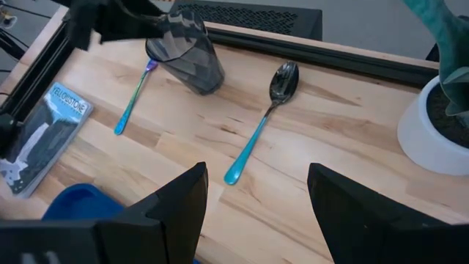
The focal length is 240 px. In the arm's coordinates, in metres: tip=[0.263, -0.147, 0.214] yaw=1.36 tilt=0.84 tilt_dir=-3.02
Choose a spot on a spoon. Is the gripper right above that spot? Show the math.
Spoon: pixel (283, 83)
Spot straight below the gripper: (308, 218)
Error right in the picture ≈ -0.012 m
Error up in the picture ≈ 0.190 m
Picture right, in the arm's axes = (cos(yaw), sin(yaw)) = (cos(1.36), sin(1.36)) = (0.209, 0.978)
Picture up, in the arm's axes = (-sin(yaw), cos(yaw)) = (-0.978, 0.209)
Move = error right × picture right + error up × picture up = -0.012 × (0.209, 0.978) + 0.190 × (-0.978, 0.209) = (-0.188, 0.028) m
New position = tip + move = (0.263, -0.147) + (-0.188, 0.028) = (0.075, -0.119) m
Distance to move = √((-0.188)² + 0.028²) = 0.190 m
Lined up (within 0.02 m)? 0.190 ≥ 0.02, so no
